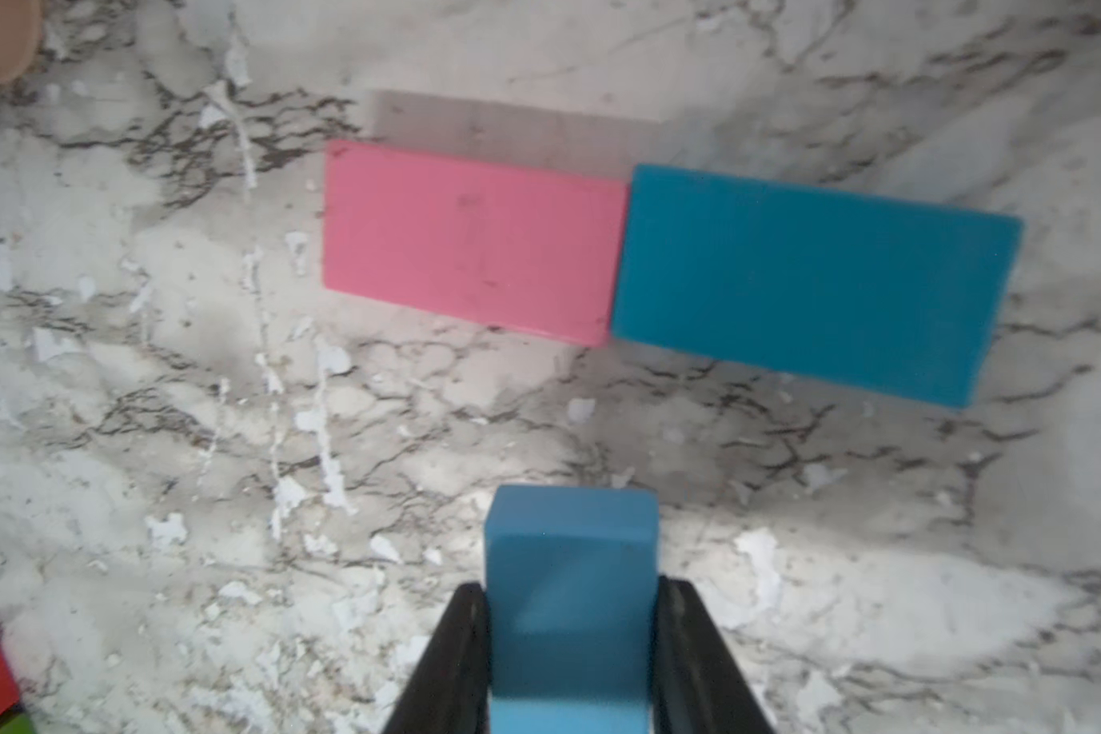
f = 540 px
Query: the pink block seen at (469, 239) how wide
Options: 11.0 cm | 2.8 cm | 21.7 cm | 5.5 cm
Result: 2.8 cm
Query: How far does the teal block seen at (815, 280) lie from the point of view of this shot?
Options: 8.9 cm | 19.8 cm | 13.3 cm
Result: 8.9 cm
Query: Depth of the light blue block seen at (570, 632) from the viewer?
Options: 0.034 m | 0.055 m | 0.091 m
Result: 0.091 m
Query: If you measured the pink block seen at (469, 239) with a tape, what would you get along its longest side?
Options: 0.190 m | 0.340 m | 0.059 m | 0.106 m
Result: 0.059 m
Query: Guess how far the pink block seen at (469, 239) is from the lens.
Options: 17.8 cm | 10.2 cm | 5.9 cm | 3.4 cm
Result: 10.2 cm
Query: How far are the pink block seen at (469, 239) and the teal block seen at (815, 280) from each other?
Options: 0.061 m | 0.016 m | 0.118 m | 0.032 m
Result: 0.061 m
